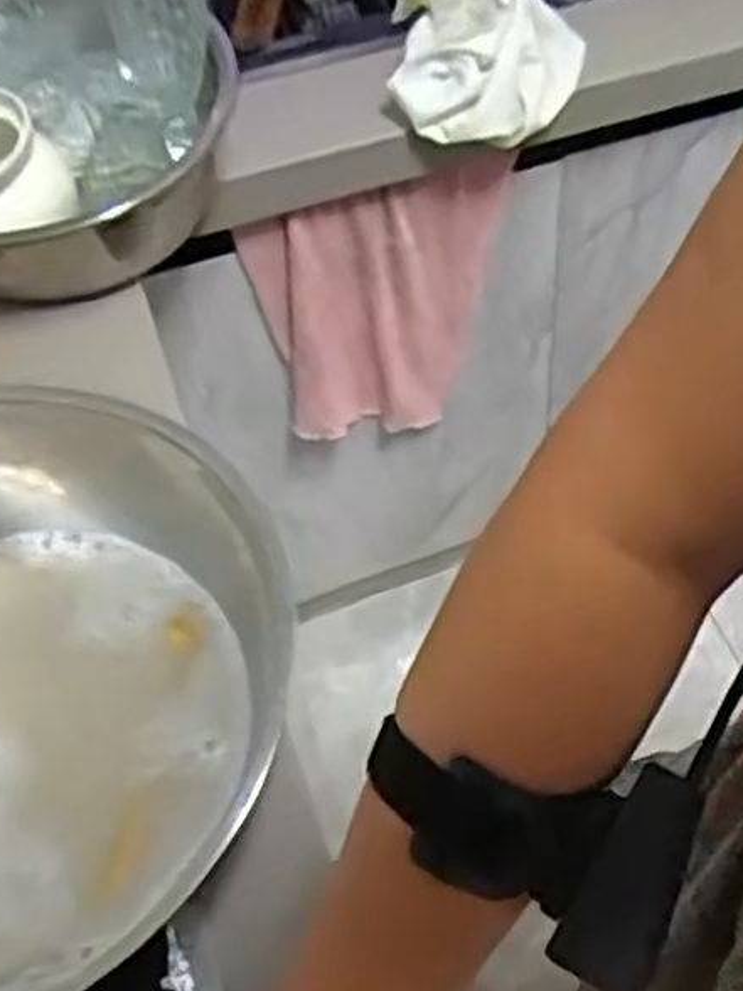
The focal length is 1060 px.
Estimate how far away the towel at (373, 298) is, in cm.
100.7
